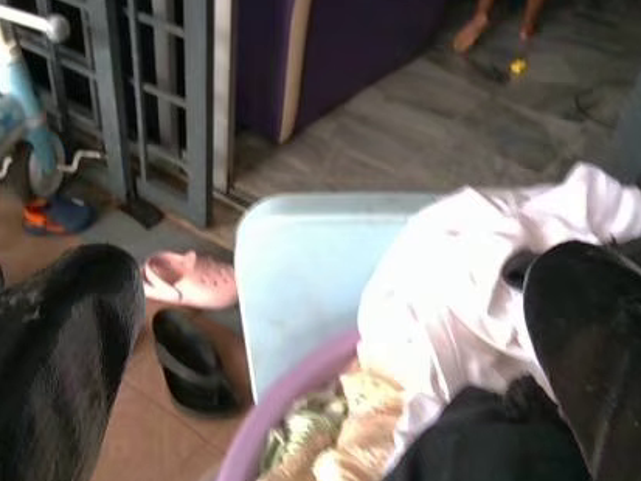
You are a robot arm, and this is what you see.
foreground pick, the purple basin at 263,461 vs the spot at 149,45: The purple basin at 263,461
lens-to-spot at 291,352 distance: 40.5 cm
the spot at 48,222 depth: 118.1 cm
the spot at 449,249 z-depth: 34.7 cm
